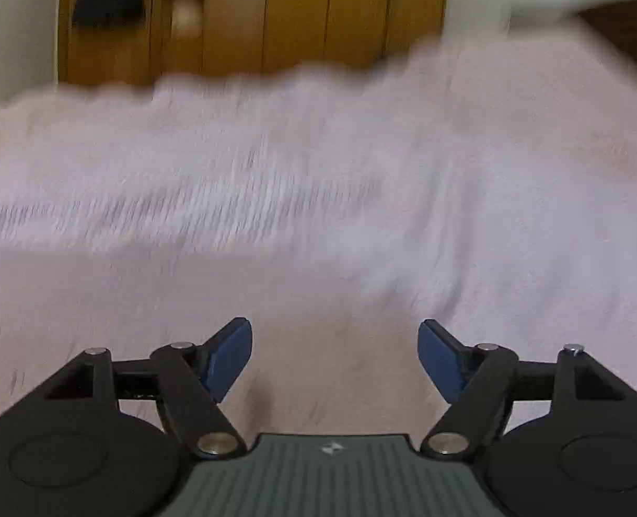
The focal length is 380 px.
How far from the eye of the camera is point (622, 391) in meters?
0.063

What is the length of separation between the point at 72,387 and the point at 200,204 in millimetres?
373

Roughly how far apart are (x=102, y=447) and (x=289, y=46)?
112.27 inches

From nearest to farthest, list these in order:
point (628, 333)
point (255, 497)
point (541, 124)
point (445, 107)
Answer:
point (255, 497), point (628, 333), point (541, 124), point (445, 107)

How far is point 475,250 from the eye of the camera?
368 mm

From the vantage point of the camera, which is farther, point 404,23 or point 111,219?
point 404,23

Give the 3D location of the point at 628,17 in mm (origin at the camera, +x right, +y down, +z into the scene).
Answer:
(1113, -857, 862)

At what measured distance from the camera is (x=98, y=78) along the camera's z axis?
2.863 m

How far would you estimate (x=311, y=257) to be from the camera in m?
0.360

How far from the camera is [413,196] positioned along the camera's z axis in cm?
46.9

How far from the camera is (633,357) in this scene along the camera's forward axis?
0.816ft

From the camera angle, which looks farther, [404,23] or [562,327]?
[404,23]

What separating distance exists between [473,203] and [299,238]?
20.9 cm

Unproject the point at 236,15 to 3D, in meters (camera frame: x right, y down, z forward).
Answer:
(-0.583, -1.681, 2.306)

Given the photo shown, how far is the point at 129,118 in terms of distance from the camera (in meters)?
0.908

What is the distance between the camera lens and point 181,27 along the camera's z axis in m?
2.443

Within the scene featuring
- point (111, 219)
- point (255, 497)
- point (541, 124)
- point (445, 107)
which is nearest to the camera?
point (255, 497)

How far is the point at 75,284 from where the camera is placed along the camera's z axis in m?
0.307

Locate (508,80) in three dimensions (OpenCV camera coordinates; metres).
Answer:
(0.510, -0.478, 0.887)

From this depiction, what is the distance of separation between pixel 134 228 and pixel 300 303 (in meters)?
0.209

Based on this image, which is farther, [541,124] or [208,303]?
[541,124]

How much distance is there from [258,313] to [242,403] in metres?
0.083

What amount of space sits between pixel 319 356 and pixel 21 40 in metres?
3.657
